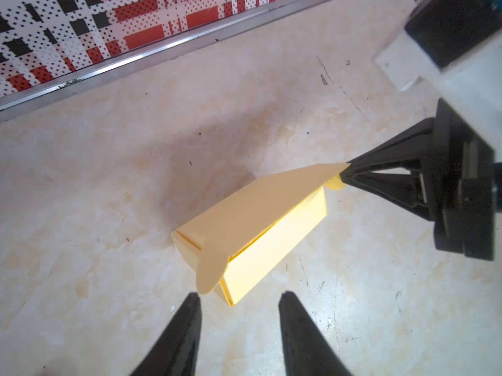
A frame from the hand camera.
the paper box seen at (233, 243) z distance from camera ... 14.5cm.
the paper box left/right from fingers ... 0.4cm left.
